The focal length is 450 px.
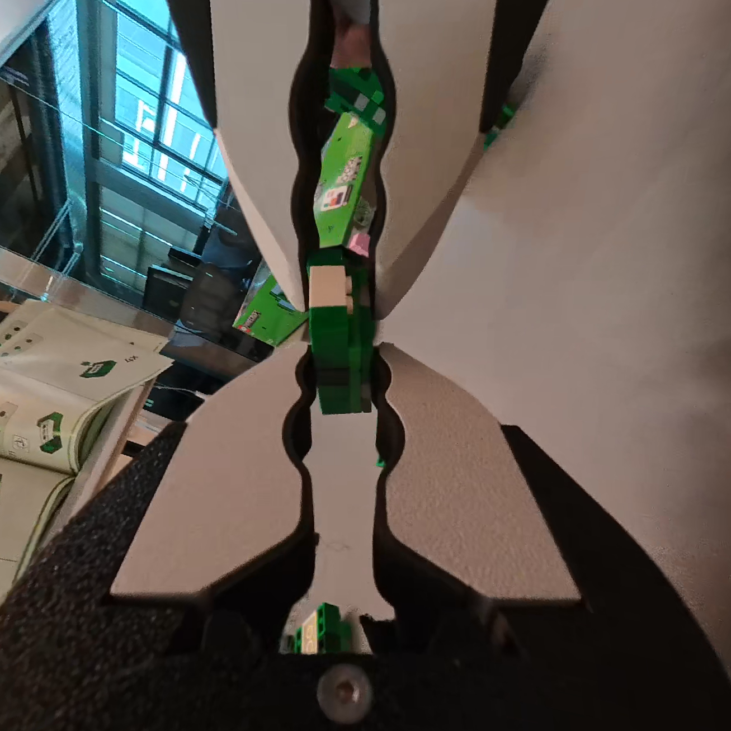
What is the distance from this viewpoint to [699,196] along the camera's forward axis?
0.169 meters

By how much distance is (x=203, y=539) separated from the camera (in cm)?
6.8

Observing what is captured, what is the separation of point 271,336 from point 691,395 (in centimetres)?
61.3

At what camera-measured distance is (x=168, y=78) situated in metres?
4.646

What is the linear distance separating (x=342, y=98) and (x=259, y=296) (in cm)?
30.9

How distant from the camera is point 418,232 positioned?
0.122 metres

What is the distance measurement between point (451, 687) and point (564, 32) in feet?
1.278

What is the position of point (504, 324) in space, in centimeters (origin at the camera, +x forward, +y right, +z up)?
(23.5, 6.9, 2.1)

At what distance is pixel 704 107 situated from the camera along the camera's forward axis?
0.185 metres

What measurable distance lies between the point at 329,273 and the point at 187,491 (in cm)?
6.8

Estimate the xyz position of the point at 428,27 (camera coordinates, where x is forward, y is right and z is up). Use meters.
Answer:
(0.106, 0.013, 0.077)

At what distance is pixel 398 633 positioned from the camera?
186 mm

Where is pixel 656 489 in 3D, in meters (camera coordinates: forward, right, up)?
(0.137, 0.084, -0.037)

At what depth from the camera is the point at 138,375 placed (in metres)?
0.470

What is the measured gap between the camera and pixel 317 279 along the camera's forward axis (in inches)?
4.75

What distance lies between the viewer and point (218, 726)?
0.147 ft
